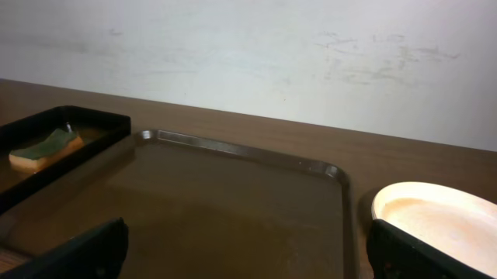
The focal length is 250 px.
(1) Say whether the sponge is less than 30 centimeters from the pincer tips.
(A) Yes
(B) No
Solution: B
